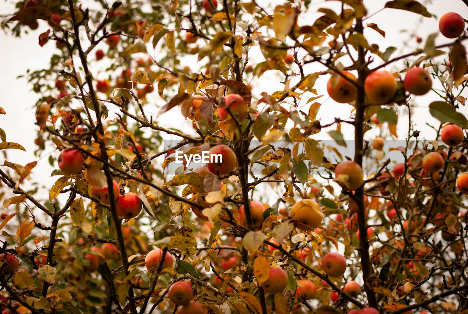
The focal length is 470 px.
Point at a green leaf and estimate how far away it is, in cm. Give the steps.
Position in the image: (263, 124)
Edges: (254, 135), (273, 112)
Apparent size = √((273 - 254)² + (135 - 112)²) = 30 px
Actual size ≈ 5.7 cm
Distance from the camera = focal length · actual size / apparent size = 470 · 5.7 / 30 = 89.3 cm
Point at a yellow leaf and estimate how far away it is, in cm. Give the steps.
Position in the image: (78, 212)
Edges: (76, 198), (78, 226)
Apparent size = √((78 - 76)² + (226 - 198)²) = 28 px
Actual size ≈ 6.3 cm
Distance from the camera = focal length · actual size / apparent size = 470 · 6.3 / 28 = 105.8 cm
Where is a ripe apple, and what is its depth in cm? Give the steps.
Position in the image: (380, 87)
Edges: (377, 104), (382, 70)
Apparent size = √((382 - 377)² + (104 - 70)²) = 34 px
Actual size ≈ 5.7 cm
Distance from the camera = focal length · actual size / apparent size = 470 · 5.7 / 34 = 78.8 cm
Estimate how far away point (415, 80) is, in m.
0.786
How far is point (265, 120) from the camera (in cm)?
91.3
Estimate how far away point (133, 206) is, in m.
1.086
